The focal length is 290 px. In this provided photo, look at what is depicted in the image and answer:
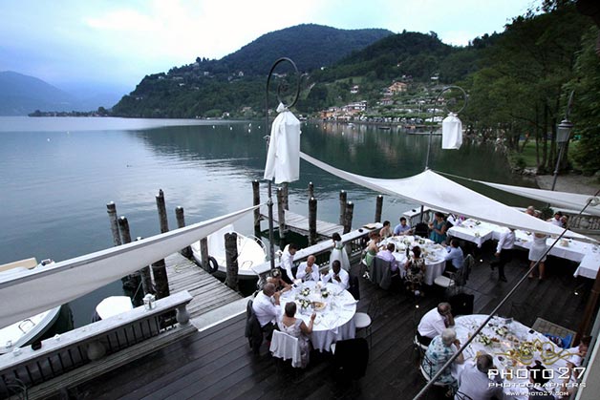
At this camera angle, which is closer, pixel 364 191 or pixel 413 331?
pixel 413 331

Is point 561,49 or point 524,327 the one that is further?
point 561,49

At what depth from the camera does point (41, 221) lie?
21594mm

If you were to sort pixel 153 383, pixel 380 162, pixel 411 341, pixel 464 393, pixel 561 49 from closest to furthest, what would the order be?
1. pixel 464 393
2. pixel 153 383
3. pixel 411 341
4. pixel 561 49
5. pixel 380 162

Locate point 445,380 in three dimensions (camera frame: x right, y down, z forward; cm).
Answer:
(216, 268, 437)

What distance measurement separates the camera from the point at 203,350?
543 cm

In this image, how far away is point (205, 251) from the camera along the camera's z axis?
13109 mm

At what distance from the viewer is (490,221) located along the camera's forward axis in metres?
6.03

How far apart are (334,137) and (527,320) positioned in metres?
69.9

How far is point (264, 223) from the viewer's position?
21750mm

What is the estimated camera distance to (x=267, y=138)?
6379mm

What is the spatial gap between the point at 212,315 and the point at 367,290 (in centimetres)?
374

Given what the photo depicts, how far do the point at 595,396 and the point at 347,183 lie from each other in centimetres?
3154

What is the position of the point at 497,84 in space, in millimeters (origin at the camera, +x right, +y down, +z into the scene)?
(22018, -12902, 32844)

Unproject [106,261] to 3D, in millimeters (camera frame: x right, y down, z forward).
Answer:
(-2694, 851, 4098)

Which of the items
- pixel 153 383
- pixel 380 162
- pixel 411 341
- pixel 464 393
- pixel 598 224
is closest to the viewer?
pixel 464 393

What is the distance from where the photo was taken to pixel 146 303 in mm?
5441

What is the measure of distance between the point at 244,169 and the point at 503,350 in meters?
37.5

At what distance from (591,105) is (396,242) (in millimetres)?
15627

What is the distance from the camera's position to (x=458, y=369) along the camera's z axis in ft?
14.0

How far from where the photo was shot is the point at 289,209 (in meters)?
24.5

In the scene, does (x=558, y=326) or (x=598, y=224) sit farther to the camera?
(x=598, y=224)

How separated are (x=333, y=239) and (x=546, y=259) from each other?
21.4 ft
